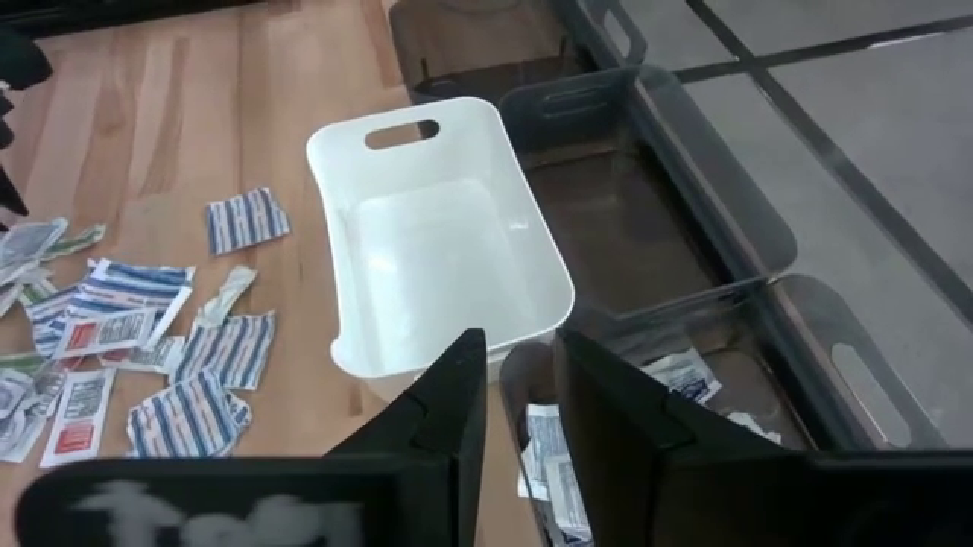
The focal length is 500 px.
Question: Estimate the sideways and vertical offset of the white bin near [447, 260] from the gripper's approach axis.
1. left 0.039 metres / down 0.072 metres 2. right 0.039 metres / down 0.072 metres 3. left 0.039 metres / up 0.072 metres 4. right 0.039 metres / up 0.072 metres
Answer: 1

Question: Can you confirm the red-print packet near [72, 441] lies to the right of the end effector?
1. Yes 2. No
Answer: 2

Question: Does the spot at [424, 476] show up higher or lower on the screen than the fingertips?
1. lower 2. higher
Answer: 1

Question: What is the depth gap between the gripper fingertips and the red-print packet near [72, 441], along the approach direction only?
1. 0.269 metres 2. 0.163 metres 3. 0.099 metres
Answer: 2

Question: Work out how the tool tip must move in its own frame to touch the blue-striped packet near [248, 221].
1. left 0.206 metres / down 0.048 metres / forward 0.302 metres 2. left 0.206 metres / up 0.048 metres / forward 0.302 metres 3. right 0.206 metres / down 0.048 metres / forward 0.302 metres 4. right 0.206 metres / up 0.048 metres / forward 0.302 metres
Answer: 1

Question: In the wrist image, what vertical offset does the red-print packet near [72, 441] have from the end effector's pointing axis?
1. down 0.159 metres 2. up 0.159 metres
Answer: 1

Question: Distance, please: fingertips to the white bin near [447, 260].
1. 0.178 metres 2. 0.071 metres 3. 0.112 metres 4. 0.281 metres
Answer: 4

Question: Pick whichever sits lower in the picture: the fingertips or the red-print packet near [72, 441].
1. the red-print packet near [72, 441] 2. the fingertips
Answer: 1

